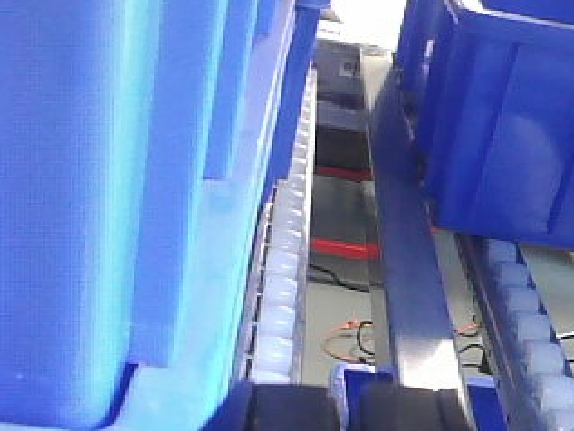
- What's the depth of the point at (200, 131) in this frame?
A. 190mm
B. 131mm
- A.
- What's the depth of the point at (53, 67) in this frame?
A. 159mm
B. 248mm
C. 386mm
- A.
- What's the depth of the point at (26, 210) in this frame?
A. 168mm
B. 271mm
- A.
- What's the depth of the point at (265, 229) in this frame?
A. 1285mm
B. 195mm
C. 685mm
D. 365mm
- C.
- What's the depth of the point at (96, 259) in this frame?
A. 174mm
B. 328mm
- A.
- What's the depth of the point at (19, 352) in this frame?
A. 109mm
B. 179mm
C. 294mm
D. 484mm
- B.
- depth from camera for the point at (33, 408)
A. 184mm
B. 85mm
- A.
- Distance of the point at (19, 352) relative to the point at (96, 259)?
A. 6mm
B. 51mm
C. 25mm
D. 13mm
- C.
